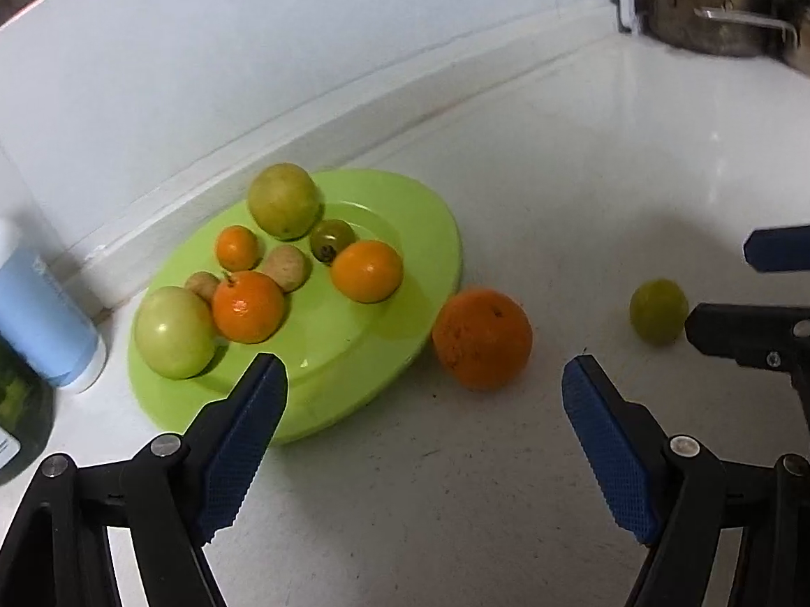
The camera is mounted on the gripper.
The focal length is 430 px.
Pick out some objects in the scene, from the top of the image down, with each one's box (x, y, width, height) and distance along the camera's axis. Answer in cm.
- light green round fruit: [246, 163, 75, 78]; 26.4 cm
- green plate: [128, 170, 333, 272]; 20.6 cm
- small green fruit: [309, 219, 48, 47]; 24.7 cm
- orange fruit: [215, 225, 45, 47]; 26.1 cm
- orange fruit: [330, 240, 73, 64]; 21.2 cm
- orange fruit: [212, 271, 74, 73]; 20.8 cm
- light green round fruit: [629, 279, 60, 67]; 16.5 cm
- light green round fruit: [133, 286, 83, 94]; 19.0 cm
- orange fruit: [432, 287, 101, 103]; 16.2 cm

